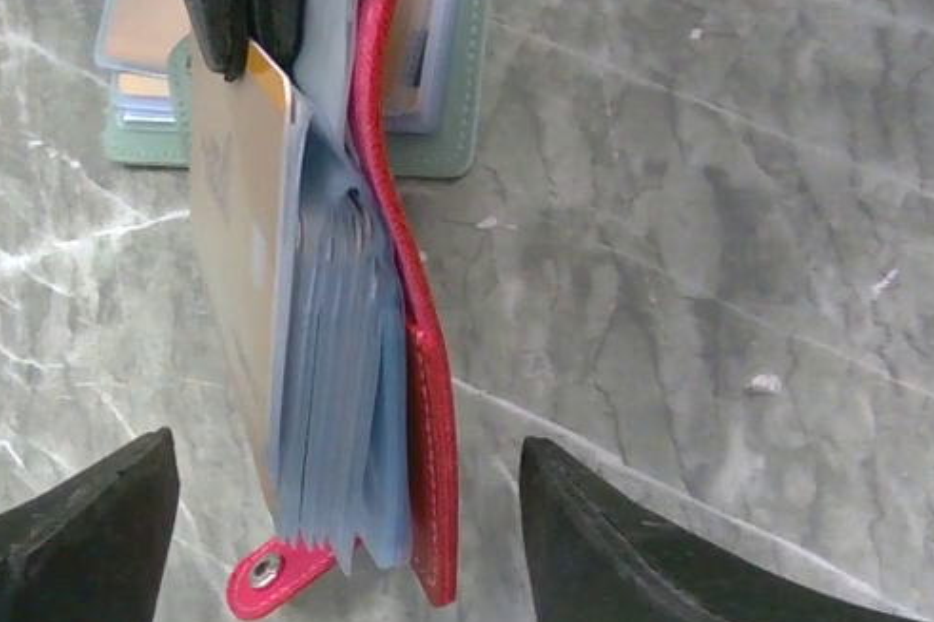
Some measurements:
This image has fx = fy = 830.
Question: Is the tool tip left of the tan credit cards located at (234, 208)?
Answer: No

Question: How far must the arm move sideways so the gripper is aligned with the red card holder located at (425, 398)? Reply in plain English.
Answer: The side offset from the fingertips to the red card holder located at (425, 398) works out to 1.3 cm right.

Question: Along the gripper's pointing direction, how far is the fingertip plane from the tan credit cards located at (234, 208)? Reply in plain English.
Answer: The approach-axis offset between the TCP and the tan credit cards located at (234, 208) is 1.5 cm.

